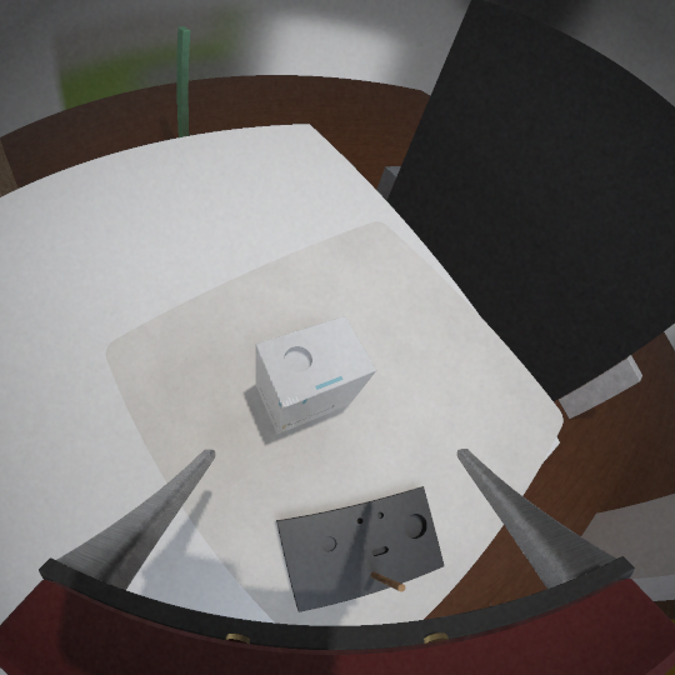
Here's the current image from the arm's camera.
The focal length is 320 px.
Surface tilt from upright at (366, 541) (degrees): 90
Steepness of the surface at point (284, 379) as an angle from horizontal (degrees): 0
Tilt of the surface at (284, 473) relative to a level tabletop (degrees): 0
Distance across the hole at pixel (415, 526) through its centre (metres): 0.020
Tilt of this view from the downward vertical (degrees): 33
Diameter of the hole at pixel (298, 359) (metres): 0.017
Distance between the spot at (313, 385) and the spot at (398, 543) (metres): 0.133
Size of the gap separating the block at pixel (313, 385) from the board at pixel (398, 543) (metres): 0.063
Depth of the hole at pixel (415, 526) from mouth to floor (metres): 0.008
